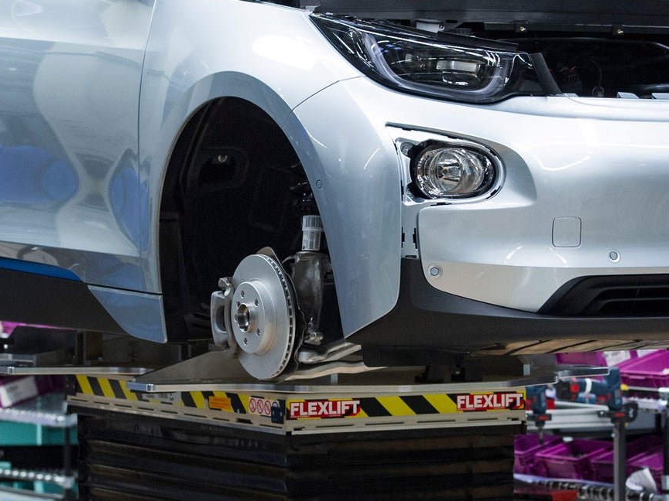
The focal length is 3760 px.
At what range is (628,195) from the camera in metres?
6.91

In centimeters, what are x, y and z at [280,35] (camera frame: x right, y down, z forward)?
(-10, -42, 729)

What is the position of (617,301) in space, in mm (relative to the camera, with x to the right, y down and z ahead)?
(526, 94, 7002)

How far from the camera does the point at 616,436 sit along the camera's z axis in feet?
43.4

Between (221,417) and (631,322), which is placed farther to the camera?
(221,417)

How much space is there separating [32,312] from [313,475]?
892mm

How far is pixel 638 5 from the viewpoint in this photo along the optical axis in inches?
296

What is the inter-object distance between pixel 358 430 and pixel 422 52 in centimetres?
157

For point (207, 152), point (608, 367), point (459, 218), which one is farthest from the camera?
point (608, 367)

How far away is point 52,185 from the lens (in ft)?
28.4

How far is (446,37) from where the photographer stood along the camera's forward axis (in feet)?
23.4

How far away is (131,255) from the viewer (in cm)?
811

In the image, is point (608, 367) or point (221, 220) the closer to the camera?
point (221, 220)

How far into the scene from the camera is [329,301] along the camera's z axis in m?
7.29

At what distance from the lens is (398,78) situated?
701 centimetres

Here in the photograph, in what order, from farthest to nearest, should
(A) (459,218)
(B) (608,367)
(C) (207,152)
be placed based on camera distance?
(B) (608,367) → (C) (207,152) → (A) (459,218)

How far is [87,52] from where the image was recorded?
27.6 ft

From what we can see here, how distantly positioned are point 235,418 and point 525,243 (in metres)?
1.93

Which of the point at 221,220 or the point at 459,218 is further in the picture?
the point at 221,220

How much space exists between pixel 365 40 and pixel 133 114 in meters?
1.11

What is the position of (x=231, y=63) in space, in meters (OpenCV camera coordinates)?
(-0.20, -0.37, 7.44)

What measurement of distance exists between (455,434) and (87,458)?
4.91 feet

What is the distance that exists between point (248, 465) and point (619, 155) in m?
2.02
